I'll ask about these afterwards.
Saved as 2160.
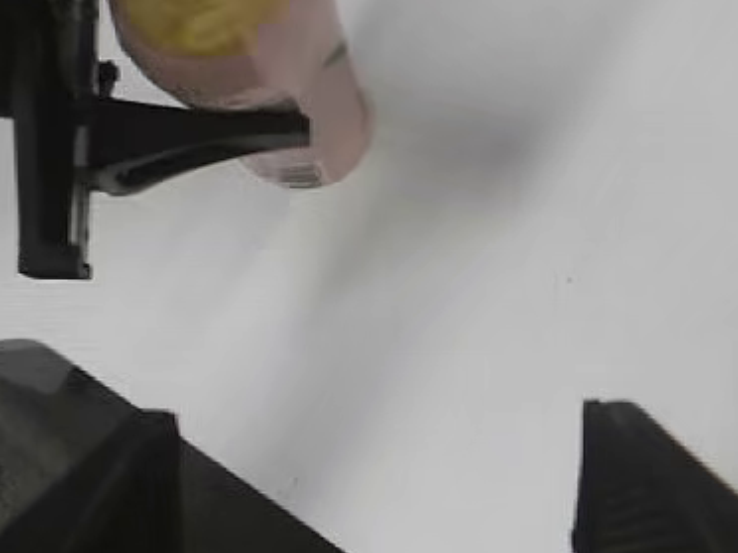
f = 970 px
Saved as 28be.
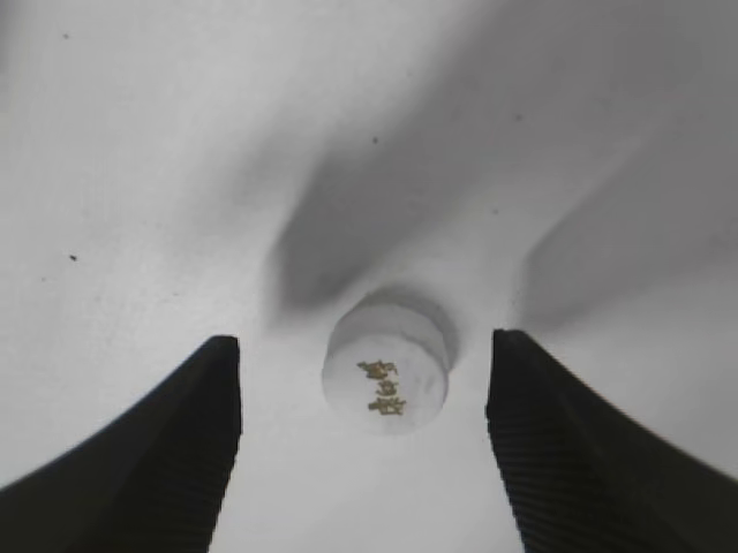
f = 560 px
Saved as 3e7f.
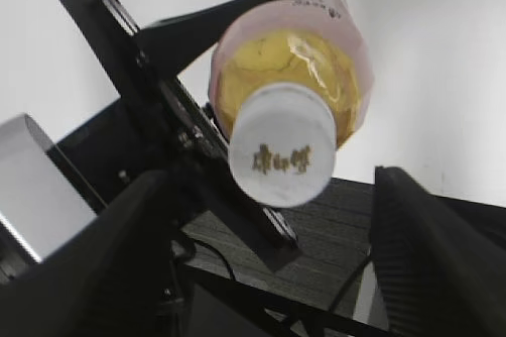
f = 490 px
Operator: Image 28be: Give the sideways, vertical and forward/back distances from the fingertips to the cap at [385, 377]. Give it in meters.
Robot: right 0.004, then down 0.001, then back 0.000
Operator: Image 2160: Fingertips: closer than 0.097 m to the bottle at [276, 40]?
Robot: No
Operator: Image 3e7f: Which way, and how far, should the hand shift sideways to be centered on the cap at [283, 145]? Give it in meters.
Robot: right 0.003
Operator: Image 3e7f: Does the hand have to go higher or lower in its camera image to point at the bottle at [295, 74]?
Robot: up
